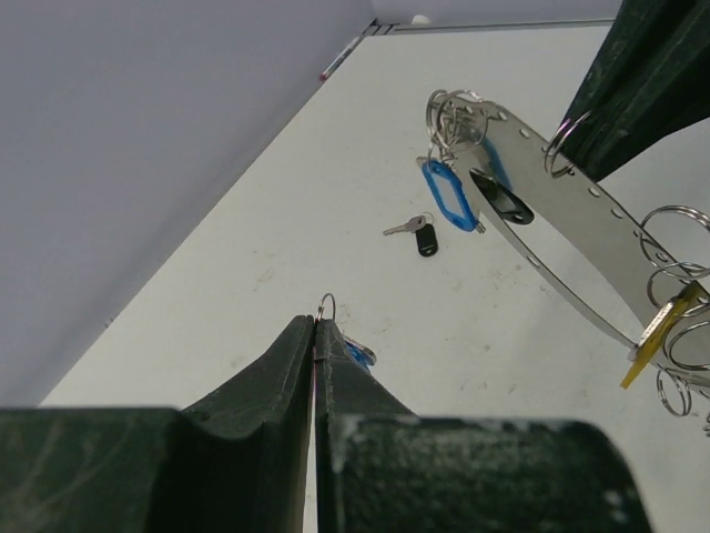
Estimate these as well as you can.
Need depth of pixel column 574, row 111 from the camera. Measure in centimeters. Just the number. 14.9
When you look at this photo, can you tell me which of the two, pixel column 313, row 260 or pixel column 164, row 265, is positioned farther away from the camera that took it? pixel column 164, row 265
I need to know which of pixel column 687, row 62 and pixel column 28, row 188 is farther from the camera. pixel column 28, row 188
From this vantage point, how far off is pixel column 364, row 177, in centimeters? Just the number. 66.0
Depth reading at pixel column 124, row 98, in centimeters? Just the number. 65.7
